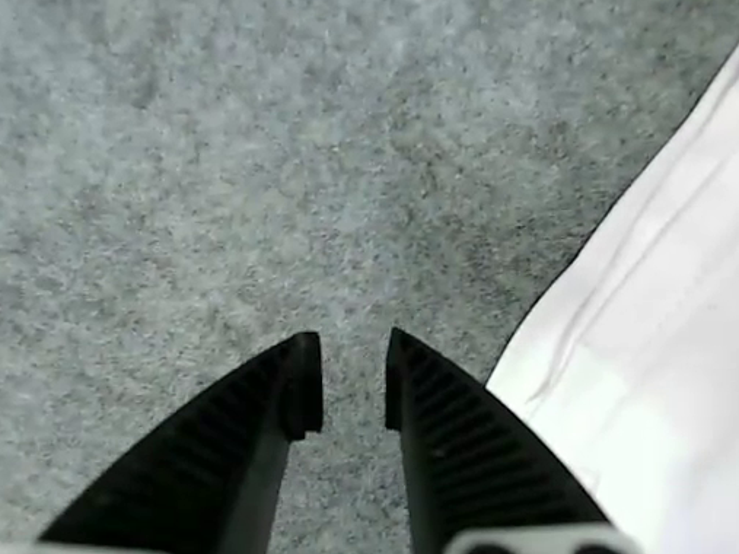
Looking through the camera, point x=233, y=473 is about 9.2 cm away.
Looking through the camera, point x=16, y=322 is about 16.0 cm away.
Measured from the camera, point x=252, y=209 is 14.8 cm away.
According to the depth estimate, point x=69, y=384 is 16.6 cm from the camera.
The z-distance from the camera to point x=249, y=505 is 9.4 cm.
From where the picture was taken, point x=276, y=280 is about 15.5 cm away.
